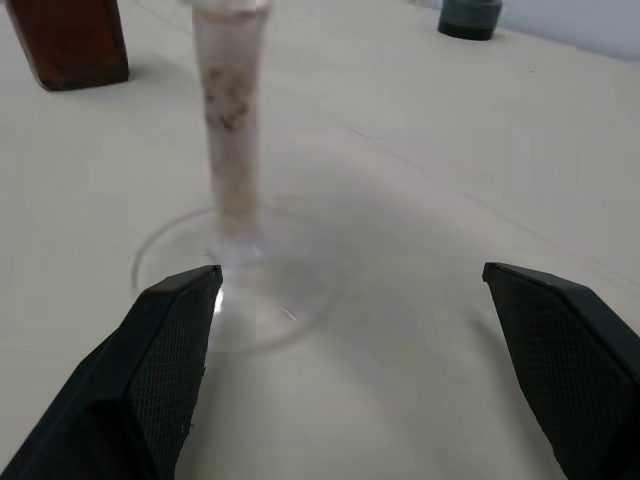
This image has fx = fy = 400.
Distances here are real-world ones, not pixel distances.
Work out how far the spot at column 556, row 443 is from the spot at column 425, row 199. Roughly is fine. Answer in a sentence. It comes to 11 cm.
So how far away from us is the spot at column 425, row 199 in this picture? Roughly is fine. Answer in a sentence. The depth is 17 cm.
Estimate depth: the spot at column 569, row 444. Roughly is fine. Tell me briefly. Roughly 7 cm from the viewpoint.
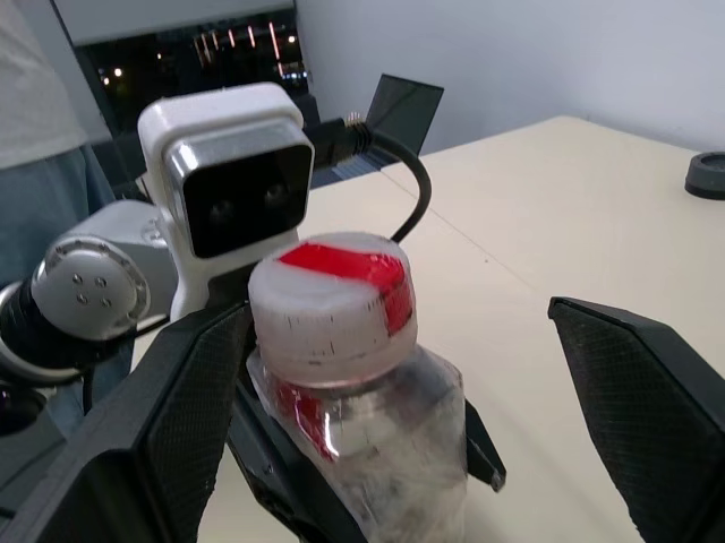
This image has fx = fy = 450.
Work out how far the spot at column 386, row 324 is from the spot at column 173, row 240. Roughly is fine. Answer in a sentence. It comes to 7 cm.
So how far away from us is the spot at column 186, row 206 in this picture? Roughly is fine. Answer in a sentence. The depth is 12 cm.
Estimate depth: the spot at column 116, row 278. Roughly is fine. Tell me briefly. Roughly 21 cm from the viewpoint.
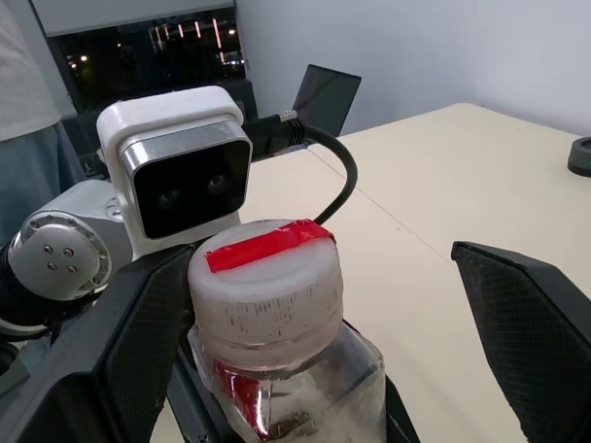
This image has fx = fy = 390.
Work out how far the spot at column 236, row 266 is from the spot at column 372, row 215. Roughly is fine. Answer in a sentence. It comes to 42 cm.
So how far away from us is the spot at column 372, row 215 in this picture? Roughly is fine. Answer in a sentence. The depth is 49 cm.
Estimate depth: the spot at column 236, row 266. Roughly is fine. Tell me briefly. Roughly 9 cm from the viewpoint.
